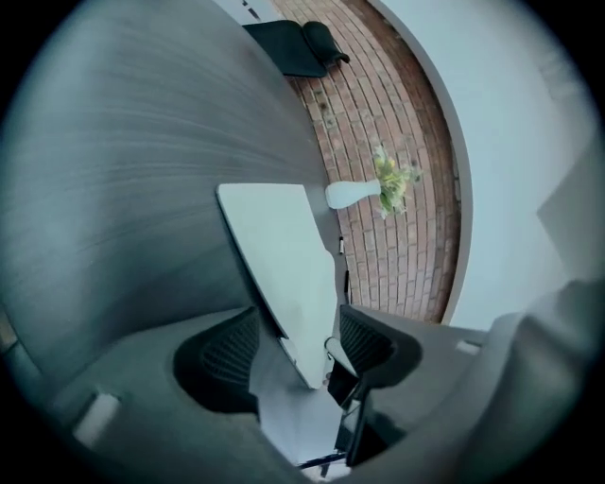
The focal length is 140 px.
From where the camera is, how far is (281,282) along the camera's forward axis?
14.4cm

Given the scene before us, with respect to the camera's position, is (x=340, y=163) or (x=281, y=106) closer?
(x=281, y=106)

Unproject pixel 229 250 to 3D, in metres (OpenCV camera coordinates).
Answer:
(-0.051, 0.008, 0.095)

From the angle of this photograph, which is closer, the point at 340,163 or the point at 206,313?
the point at 206,313

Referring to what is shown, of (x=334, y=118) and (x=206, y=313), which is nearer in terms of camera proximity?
(x=206, y=313)

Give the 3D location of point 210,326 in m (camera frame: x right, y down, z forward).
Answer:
(-0.042, 0.040, 0.053)

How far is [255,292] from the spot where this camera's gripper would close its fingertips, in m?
0.046

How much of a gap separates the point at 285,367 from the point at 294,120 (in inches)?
19.67

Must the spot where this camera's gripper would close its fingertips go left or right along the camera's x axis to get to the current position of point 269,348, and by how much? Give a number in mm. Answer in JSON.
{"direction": "left", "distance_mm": 37}

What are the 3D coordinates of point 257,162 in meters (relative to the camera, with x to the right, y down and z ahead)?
(-0.049, -0.086, 0.146)

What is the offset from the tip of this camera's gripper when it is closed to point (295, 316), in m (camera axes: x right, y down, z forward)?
(-0.015, 0.037, 0.044)

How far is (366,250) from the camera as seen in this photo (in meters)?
0.763

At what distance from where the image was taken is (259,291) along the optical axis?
116 mm

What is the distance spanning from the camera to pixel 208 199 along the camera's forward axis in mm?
84

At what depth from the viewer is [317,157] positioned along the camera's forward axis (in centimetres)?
52.6

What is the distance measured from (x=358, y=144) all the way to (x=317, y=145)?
0.677 feet

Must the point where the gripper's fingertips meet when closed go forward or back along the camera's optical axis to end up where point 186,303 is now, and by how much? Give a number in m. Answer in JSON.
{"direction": "back", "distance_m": 0.050}

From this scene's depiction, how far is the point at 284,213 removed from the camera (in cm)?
18.0

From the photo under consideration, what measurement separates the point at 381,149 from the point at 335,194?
245mm

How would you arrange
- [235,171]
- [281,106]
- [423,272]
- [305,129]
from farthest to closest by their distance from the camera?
1. [423,272]
2. [305,129]
3. [281,106]
4. [235,171]

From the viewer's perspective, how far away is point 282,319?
129 millimetres

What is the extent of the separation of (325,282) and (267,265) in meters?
0.177

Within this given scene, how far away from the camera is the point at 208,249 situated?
3.14 inches

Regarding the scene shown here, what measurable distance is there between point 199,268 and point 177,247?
1.8cm

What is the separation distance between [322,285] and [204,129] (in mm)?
271

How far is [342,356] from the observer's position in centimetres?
18.3

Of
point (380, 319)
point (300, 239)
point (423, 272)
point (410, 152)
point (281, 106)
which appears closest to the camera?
point (380, 319)
